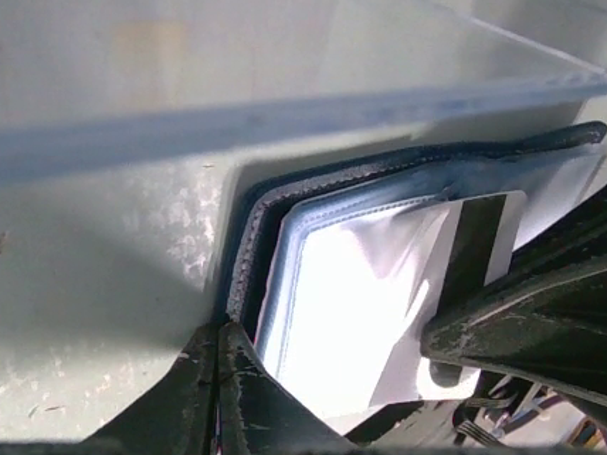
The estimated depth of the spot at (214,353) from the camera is 12 cm.
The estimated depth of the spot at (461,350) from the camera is 20 cm.
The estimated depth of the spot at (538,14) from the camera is 17 cm.
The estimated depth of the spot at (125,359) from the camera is 13 cm.
